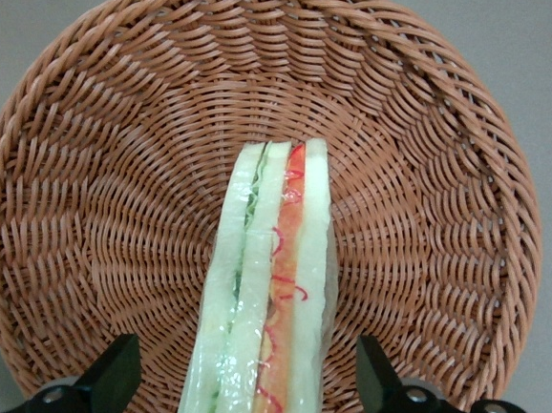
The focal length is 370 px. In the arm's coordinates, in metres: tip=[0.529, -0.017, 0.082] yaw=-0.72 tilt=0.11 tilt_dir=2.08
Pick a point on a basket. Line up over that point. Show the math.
Basket: at (85, 226)
Where the gripper would land: (251, 340)
Error right in the picture: about -0.120 m
Error up in the picture: about 0.041 m
Picture right, in the arm's axes = (cos(yaw), sin(yaw)) = (cos(-0.72), sin(-0.72)) = (0.752, -0.659)
Picture up, in the arm's axes = (-sin(yaw), cos(yaw)) = (0.659, 0.752)
Move = error right * picture right + error up * picture up = -0.120 * (0.752, -0.659) + 0.041 * (0.659, 0.752) = (-0.063, 0.110) m
New position = tip + move = (0.529, -0.017) + (-0.063, 0.110) = (0.466, 0.093) m
Distance to move = sqrt((-0.063)^2 + 0.110^2) = 0.127 m
Lined up to begin with (within 0.02 m)? 0.127 >= 0.02, so no
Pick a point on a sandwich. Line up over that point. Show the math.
Sandwich: at (267, 303)
Where the gripper would land: (251, 340)
Error right in the picture: about 0.010 m
Error up in the picture: about 0.023 m
Picture right, in the arm's axes = (cos(yaw), sin(yaw)) = (cos(-0.72), sin(-0.72)) = (0.752, -0.659)
Picture up, in the arm's axes = (-sin(yaw), cos(yaw)) = (0.659, 0.752)
Move = error right * picture right + error up * picture up = 0.010 * (0.752, -0.659) + 0.023 * (0.659, 0.752) = (0.023, 0.011) m
New position = tip + move = (0.529, -0.017) + (0.023, 0.011) = (0.552, -0.006) m
Distance to move = sqrt(0.023^2 + 0.011^2) = 0.025 m
Lined up to begin with (within 0.02 m)? 0.025 >= 0.02, so no
